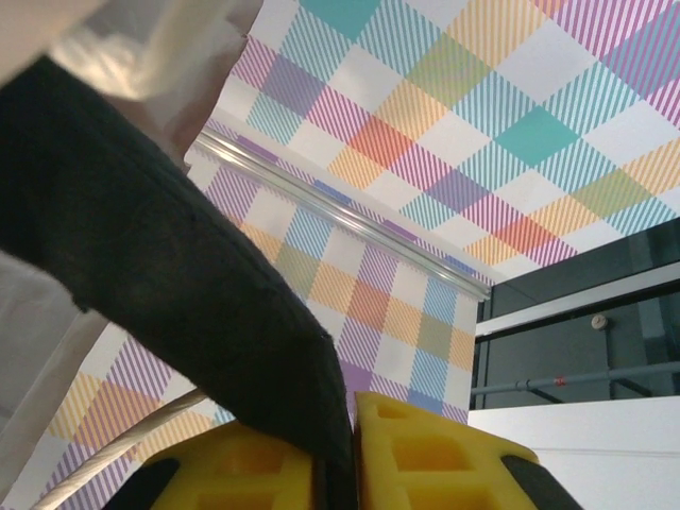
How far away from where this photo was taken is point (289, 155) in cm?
82.5

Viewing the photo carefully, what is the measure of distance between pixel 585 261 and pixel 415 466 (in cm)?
325.9

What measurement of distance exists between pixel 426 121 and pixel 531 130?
0.16 meters

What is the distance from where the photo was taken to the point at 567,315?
2.12m

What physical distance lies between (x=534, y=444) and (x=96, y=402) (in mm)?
1957

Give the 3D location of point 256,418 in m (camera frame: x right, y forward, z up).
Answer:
(-0.014, 0.073, -0.029)

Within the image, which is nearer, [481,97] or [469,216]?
[481,97]

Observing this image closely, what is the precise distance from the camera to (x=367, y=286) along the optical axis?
35.35 inches

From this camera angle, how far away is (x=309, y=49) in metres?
0.62

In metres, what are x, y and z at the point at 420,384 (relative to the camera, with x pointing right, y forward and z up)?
(0.180, 0.868, -0.266)

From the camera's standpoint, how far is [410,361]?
878 mm

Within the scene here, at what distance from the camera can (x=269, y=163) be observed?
0.85 metres

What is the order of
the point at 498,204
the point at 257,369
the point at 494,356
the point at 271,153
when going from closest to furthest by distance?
the point at 257,369 → the point at 498,204 → the point at 271,153 → the point at 494,356

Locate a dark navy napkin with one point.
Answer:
(159, 266)

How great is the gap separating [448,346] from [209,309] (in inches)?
36.49

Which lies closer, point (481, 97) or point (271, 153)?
point (481, 97)

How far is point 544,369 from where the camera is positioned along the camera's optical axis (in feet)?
8.84

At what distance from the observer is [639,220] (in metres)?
0.72
